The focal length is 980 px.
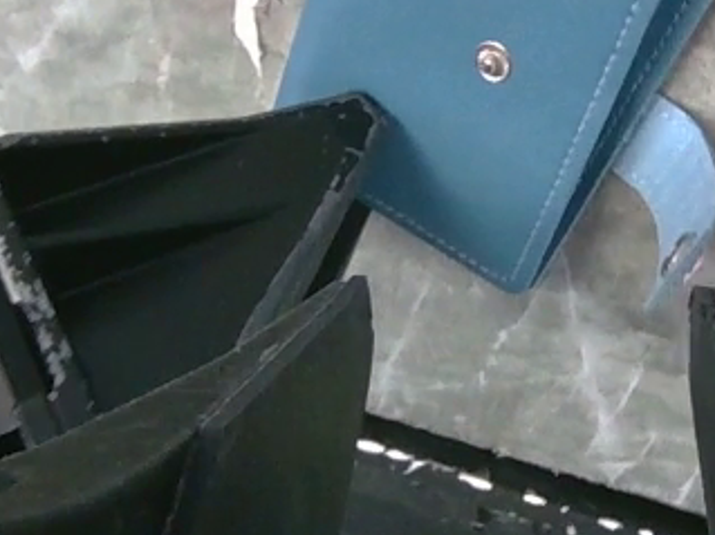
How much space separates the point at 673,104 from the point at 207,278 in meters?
0.099

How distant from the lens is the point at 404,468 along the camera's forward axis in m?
0.298

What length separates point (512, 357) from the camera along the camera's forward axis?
255 millimetres

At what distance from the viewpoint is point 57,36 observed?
0.292 metres

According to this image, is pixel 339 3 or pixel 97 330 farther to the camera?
pixel 339 3

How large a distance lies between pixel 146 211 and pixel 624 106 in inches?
3.79

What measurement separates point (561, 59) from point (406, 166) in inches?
1.95

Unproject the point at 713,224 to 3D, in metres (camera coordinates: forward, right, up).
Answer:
(0.195, 0.075, 0.009)

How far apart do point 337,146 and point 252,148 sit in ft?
0.058

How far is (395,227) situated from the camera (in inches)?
10.10

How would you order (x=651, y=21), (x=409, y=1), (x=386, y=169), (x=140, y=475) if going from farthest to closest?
(x=386, y=169) → (x=409, y=1) → (x=651, y=21) → (x=140, y=475)

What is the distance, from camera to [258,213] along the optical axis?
0.199 m

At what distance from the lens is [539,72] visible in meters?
0.190

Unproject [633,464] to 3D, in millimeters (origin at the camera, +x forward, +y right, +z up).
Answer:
(250, 72, -52)

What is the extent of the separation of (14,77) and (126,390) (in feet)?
0.558

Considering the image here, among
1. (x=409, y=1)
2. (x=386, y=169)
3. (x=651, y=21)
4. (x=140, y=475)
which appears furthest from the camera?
(x=386, y=169)

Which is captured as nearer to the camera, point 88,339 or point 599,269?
point 88,339

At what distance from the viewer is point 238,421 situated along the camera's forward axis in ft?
0.313

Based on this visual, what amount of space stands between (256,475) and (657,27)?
0.124 m

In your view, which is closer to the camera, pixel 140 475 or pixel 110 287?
pixel 140 475

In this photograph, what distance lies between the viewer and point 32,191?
19.0 cm

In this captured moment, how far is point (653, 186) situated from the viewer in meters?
0.202

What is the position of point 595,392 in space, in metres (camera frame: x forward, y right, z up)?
(0.246, 0.061, -0.032)
